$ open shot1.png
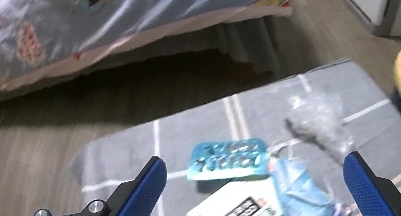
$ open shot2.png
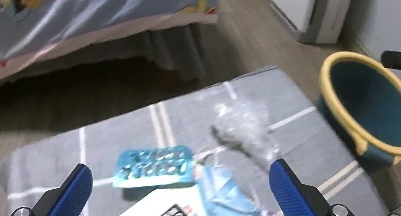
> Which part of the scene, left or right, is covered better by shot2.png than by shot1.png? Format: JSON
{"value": "right"}
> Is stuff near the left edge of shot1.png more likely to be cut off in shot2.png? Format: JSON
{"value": "yes"}
